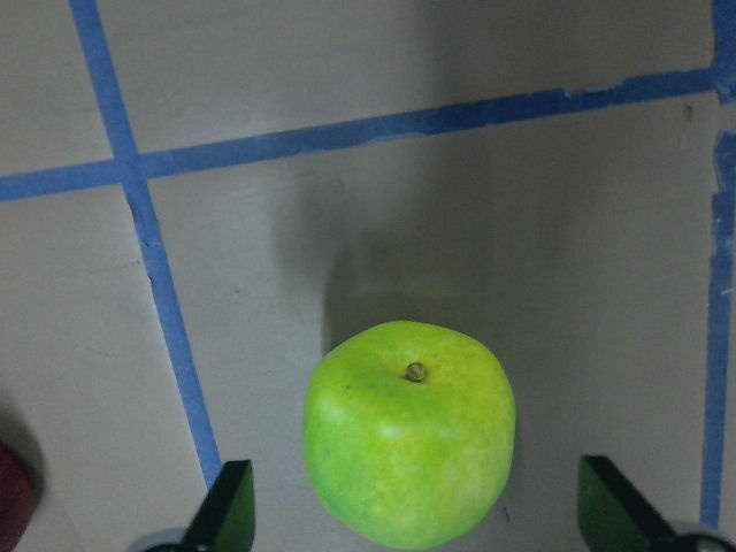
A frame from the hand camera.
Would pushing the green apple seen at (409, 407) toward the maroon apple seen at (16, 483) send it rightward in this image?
no
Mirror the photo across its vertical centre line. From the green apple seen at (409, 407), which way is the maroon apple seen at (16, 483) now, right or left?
right
